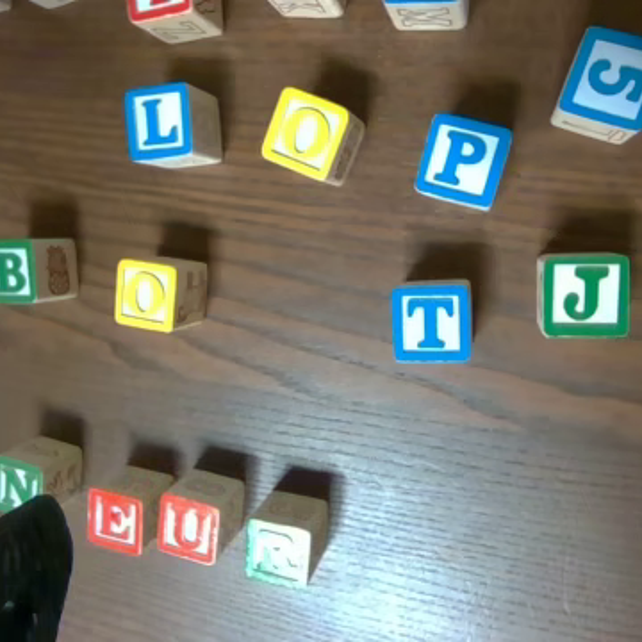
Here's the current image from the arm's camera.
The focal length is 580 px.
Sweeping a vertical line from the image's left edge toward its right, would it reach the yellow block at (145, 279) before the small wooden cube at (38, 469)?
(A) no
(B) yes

(A)

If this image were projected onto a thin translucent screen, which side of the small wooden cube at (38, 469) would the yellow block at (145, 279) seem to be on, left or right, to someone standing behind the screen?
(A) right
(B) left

(B)

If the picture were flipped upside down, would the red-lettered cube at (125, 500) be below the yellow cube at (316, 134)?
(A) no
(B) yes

(A)

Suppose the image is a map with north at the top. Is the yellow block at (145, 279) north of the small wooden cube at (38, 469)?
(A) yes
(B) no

(A)

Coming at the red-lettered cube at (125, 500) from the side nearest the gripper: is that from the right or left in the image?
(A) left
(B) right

(B)

